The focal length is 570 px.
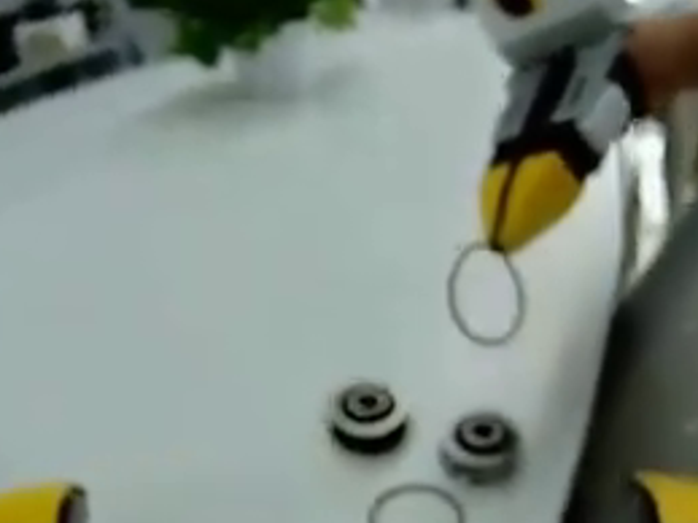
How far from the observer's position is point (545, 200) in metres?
0.240

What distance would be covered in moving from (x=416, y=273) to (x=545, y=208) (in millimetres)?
208

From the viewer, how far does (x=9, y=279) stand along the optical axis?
1.542 ft

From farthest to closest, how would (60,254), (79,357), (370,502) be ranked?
(60,254), (79,357), (370,502)

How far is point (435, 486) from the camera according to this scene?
272 millimetres

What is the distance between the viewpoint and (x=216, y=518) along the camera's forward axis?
0.854 feet

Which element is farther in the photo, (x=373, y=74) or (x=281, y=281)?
(x=373, y=74)

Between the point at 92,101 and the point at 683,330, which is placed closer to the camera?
the point at 683,330

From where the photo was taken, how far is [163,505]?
266 millimetres

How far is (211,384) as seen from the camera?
13.68 inches

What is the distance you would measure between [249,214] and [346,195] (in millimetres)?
99

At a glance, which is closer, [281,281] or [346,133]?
[281,281]

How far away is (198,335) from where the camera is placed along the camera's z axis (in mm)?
390

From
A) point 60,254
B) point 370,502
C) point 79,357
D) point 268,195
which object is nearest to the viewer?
point 370,502

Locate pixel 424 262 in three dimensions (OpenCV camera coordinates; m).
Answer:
(0.060, 0.001, 0.458)

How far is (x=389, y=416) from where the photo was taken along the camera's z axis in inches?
11.58

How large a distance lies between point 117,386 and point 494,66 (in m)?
0.964

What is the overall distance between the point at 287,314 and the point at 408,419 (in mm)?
132

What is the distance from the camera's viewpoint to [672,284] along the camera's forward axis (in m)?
0.342

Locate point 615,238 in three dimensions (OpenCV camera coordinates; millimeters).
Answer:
(235, -17, 467)

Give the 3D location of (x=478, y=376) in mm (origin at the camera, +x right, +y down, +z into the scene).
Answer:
(79, 71, 341)

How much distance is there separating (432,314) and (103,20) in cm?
298.9

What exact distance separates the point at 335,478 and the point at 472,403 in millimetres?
92
